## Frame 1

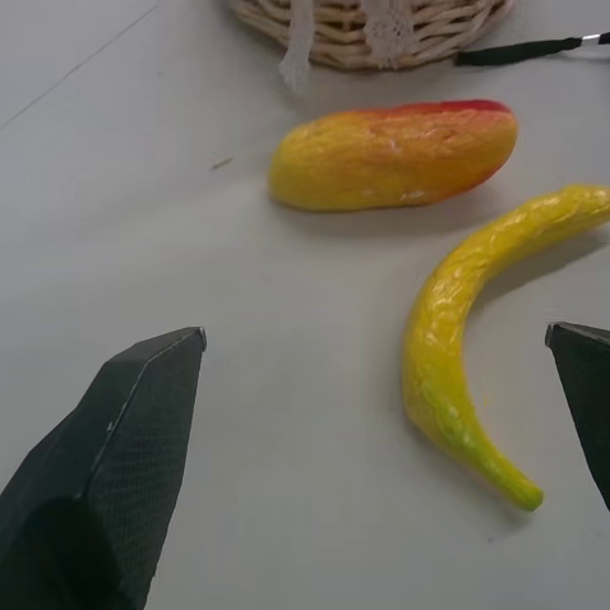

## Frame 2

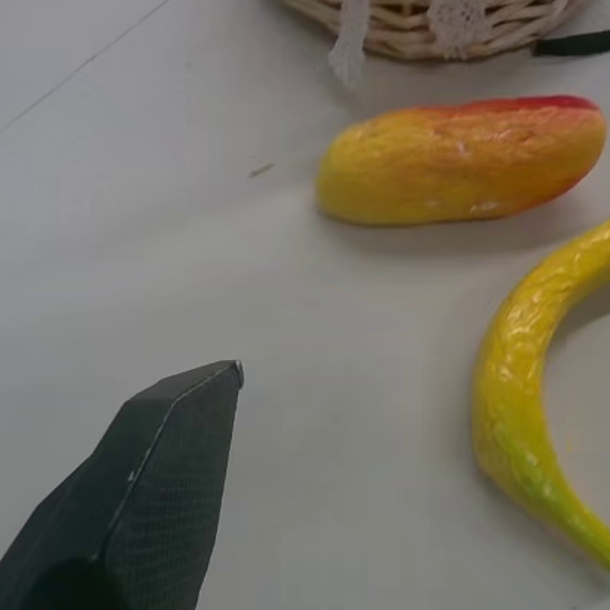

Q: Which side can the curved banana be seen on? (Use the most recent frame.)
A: Right
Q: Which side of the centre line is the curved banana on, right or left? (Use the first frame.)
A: Right
